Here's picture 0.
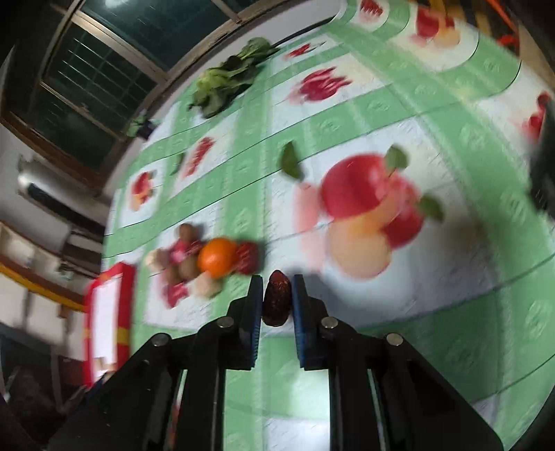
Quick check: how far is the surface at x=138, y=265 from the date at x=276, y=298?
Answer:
29.7 cm.
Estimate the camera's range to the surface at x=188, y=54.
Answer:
91.6 cm.
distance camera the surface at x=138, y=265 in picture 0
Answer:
30.1 cm.
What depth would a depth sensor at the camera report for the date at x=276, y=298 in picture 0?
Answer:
11.2 cm.
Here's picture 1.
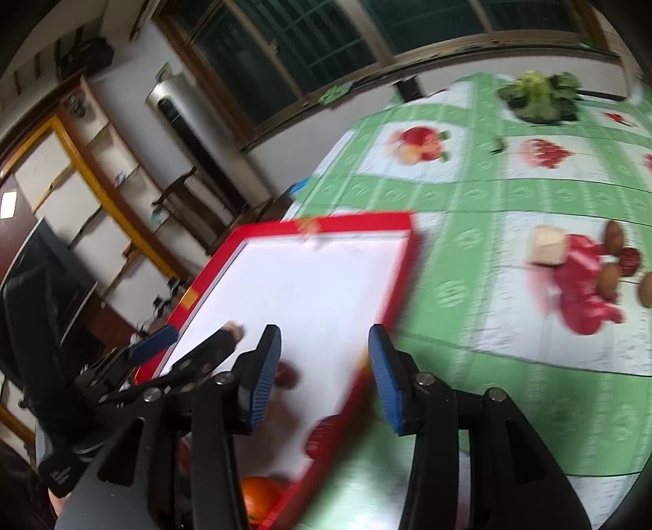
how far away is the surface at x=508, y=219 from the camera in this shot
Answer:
16.9 cm.
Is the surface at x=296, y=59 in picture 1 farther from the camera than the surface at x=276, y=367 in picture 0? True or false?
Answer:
True.
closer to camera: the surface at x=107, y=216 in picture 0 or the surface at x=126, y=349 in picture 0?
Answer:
The surface at x=126, y=349 in picture 0.
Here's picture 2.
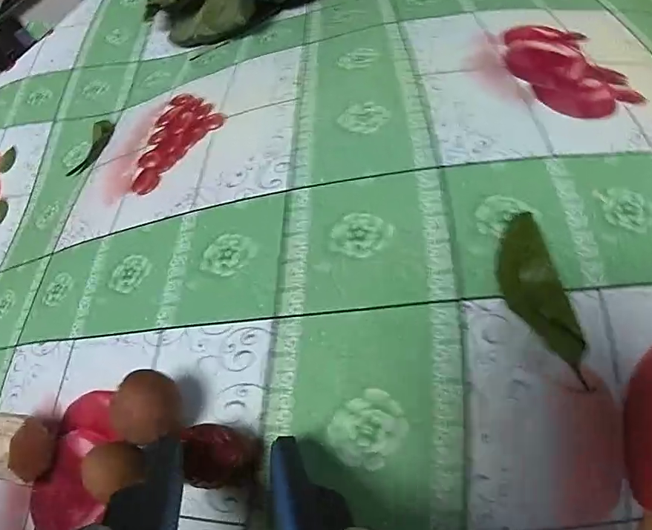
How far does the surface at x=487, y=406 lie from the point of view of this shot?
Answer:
11.4 cm.
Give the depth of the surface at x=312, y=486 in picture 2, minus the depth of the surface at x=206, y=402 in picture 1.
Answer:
2.6 cm.
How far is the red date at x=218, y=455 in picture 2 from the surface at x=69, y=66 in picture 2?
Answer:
35.2 cm.
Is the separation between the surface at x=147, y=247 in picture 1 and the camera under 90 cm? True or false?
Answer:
False.
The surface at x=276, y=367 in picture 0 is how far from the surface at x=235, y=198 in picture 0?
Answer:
15.4 cm.
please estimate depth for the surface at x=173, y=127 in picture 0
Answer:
41.2 cm.
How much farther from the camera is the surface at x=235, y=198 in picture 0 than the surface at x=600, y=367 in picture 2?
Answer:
9.6 cm.
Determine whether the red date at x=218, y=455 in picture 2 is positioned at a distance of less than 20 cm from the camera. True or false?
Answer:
True.
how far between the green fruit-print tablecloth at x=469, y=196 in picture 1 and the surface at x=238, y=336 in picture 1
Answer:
26.8 cm.
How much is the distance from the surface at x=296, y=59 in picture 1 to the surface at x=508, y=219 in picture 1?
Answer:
178.5 cm.
